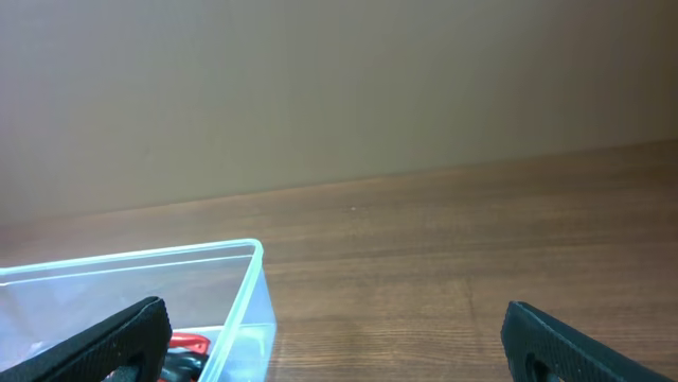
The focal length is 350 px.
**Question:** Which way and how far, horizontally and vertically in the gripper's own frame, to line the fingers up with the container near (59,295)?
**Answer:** left by 29.1 cm and down by 17.8 cm

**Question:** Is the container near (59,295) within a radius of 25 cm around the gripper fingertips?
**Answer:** no

